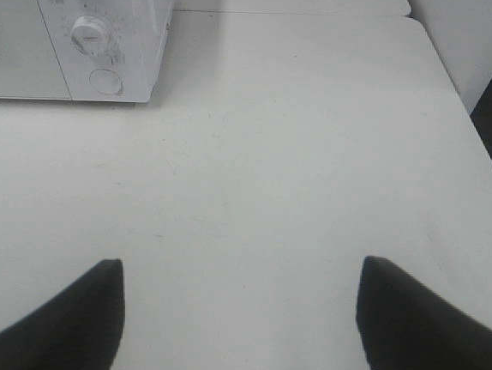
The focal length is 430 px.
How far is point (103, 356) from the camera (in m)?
0.102
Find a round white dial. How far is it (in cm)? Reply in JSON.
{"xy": [90, 33], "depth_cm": 42.9}
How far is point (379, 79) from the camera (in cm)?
58.7
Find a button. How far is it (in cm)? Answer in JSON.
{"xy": [105, 81], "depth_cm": 49.3}
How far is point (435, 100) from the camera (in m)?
0.563
